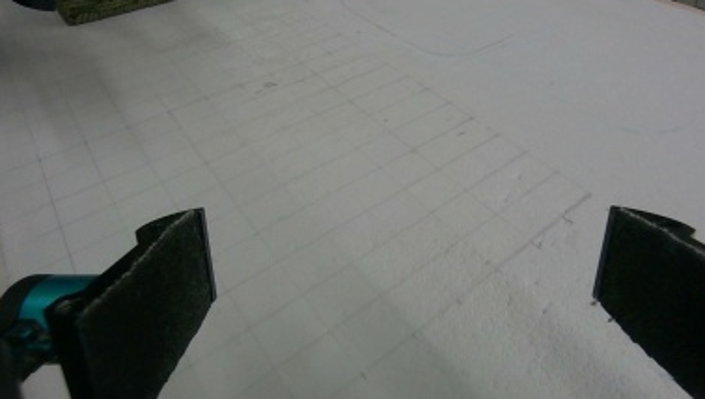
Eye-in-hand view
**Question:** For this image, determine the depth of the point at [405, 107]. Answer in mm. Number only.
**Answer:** 249

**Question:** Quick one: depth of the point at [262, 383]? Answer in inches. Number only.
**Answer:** 5.5

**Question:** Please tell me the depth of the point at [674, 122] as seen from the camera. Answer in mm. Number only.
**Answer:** 235

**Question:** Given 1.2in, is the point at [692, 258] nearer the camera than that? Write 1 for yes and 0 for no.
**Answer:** 0

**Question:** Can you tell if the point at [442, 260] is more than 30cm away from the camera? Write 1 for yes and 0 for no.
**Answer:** 0

